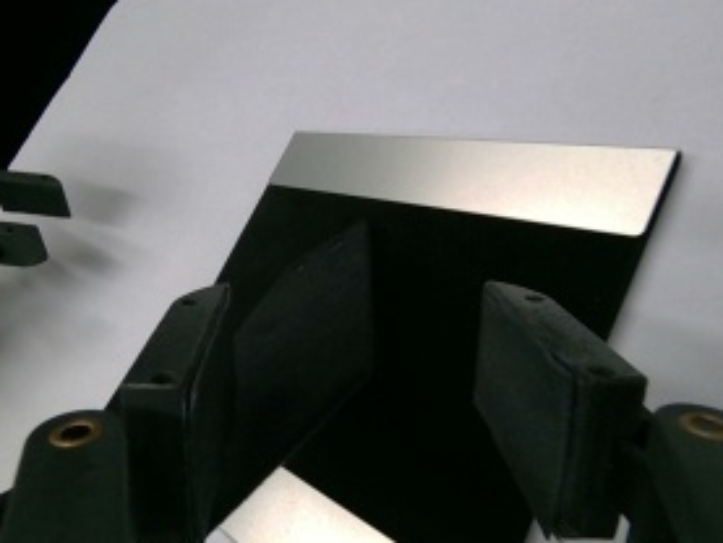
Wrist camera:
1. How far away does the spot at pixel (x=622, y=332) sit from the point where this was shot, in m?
0.156 meters
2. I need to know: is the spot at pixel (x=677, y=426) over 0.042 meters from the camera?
yep
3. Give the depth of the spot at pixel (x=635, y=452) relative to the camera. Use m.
0.073 meters
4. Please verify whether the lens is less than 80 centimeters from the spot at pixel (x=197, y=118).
yep
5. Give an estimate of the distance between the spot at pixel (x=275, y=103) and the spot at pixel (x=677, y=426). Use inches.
10.3 inches
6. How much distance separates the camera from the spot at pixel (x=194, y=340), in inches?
3.3 inches
